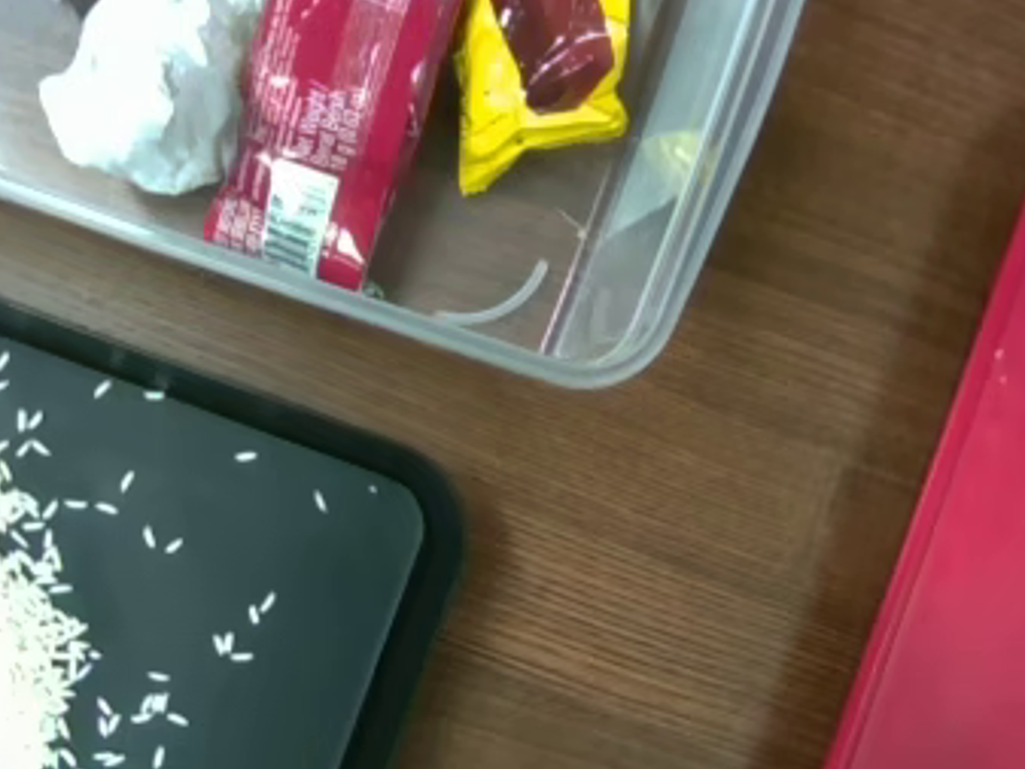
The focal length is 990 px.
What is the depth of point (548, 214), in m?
0.30
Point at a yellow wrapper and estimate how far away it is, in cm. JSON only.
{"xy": [545, 34], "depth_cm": 26.0}
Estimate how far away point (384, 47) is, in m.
0.25
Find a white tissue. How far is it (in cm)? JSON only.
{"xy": [141, 104], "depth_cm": 23.8}
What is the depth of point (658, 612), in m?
0.31
